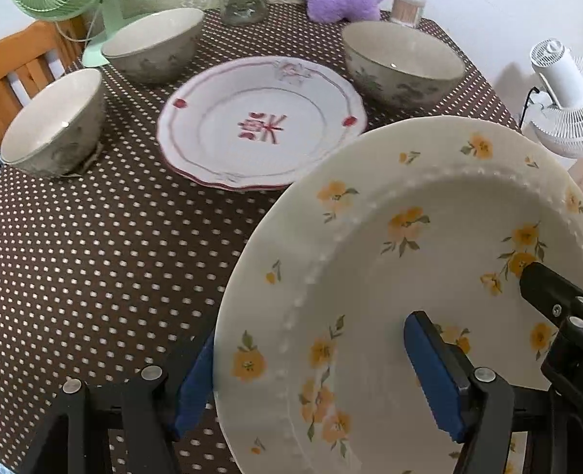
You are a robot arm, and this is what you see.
A straight line from the red-patterned plate at (261, 129) to the small white container at (409, 6) would be 0.364 metres long.
Looking through the camera, the small white container at (409, 6) is about 0.344 metres away.
In this image, the spot at (228, 248) is behind the spot at (247, 434) by roughly 0.115 metres.
Out of the red-patterned plate at (261, 129) and the dotted brown table at (87, 260), the one further from the camera is the red-patterned plate.
In this image, the depth of the spot at (214, 59) is roughly 0.320 metres.
Seen from the camera, the spot at (92, 179) lies at a depth of 0.235 metres.
